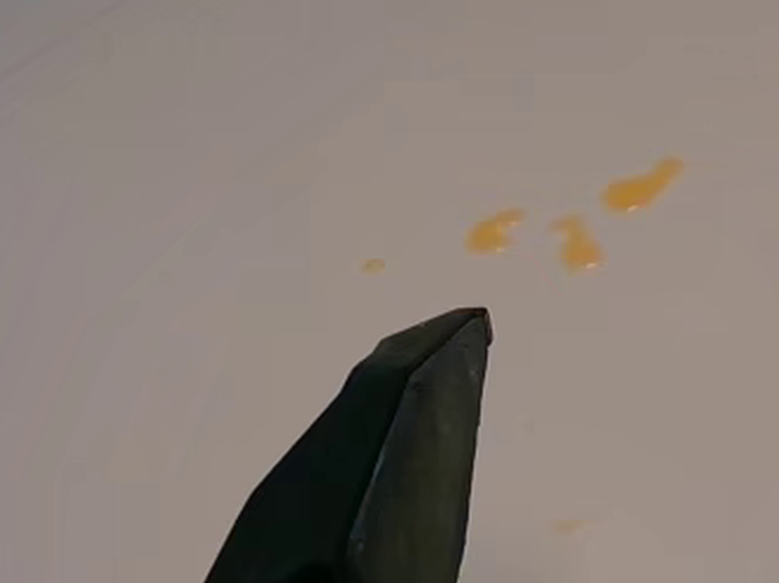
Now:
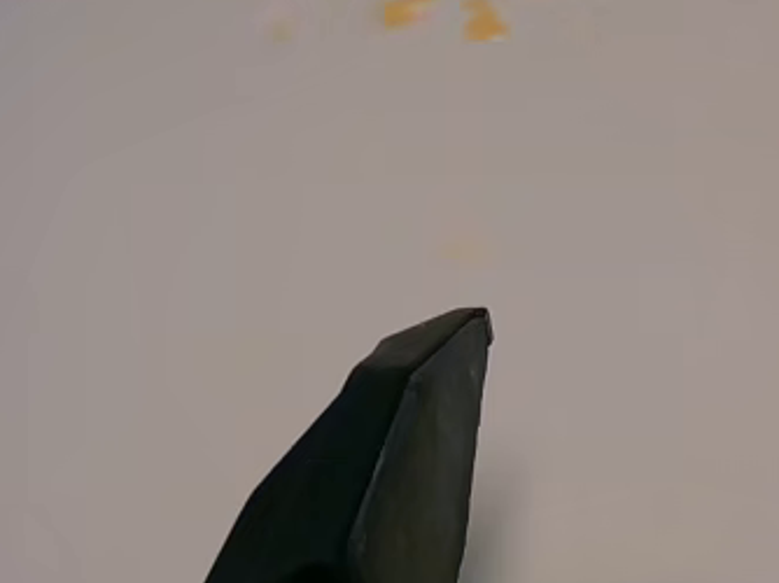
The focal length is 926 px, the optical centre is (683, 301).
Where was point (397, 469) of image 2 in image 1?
on the gripper
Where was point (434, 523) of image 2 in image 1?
on the gripper
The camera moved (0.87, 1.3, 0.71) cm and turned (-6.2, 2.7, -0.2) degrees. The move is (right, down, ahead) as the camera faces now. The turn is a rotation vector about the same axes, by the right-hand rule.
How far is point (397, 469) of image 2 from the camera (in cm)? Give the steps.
Same point in image 1: it moves with the camera, so can't triangulate
Depth by eye ≈ 8.8 cm
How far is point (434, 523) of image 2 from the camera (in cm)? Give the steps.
Same point in image 1: it moves with the camera, so can't triangulate
Depth by eye ≈ 9.7 cm
